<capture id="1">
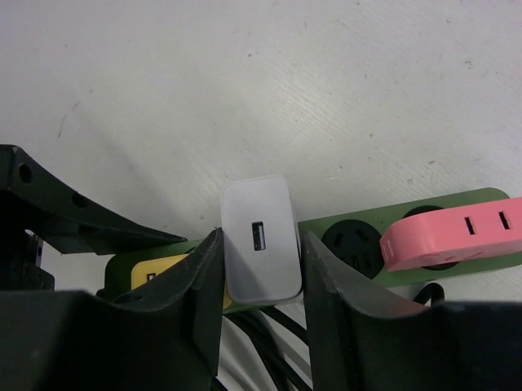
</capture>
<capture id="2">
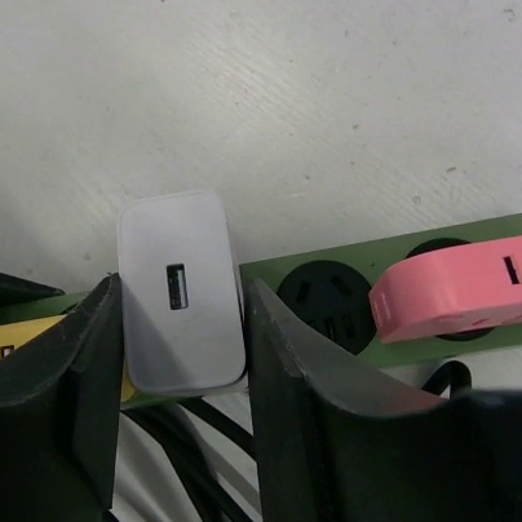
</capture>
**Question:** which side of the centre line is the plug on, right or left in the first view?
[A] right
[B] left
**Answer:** A

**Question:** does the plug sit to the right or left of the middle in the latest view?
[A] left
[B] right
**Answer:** B

